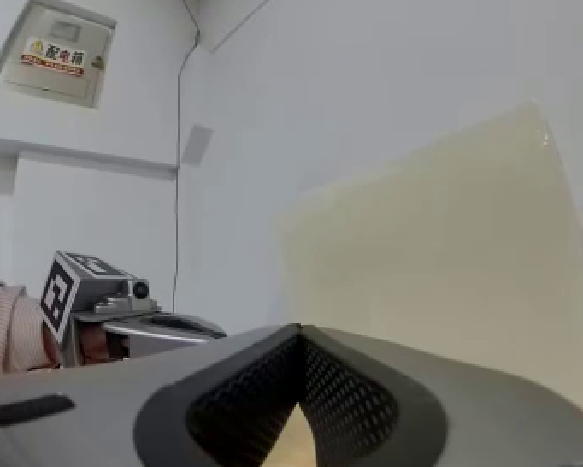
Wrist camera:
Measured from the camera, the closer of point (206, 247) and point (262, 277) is point (262, 277).
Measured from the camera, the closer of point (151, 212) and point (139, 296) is point (139, 296).
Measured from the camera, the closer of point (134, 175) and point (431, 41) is point (431, 41).
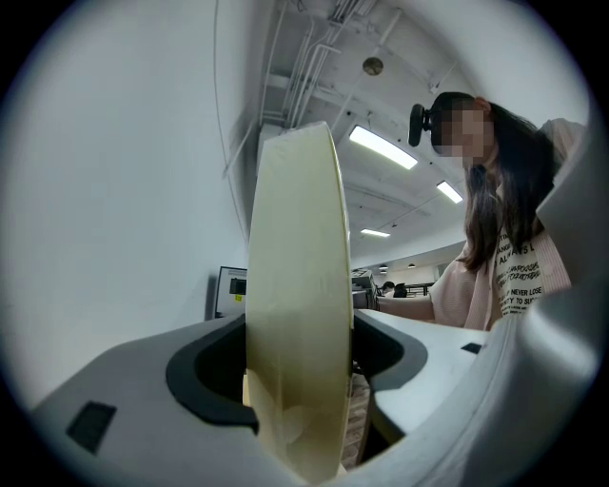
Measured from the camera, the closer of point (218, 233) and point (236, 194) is point (218, 233).
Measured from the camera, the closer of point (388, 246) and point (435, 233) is point (435, 233).
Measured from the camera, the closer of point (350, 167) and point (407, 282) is point (350, 167).
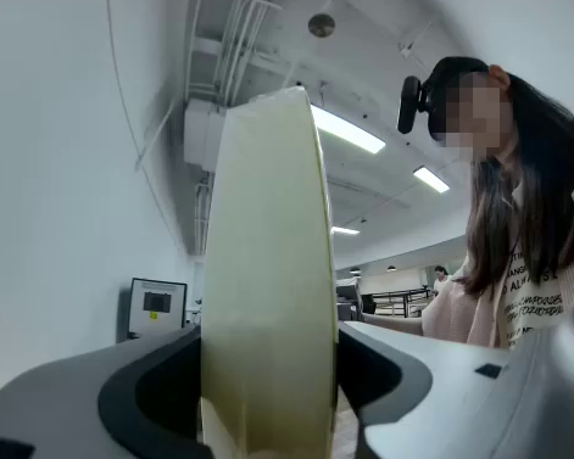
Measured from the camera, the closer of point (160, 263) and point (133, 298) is point (133, 298).
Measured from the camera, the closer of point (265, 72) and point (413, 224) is point (265, 72).
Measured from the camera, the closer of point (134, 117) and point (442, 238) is point (134, 117).
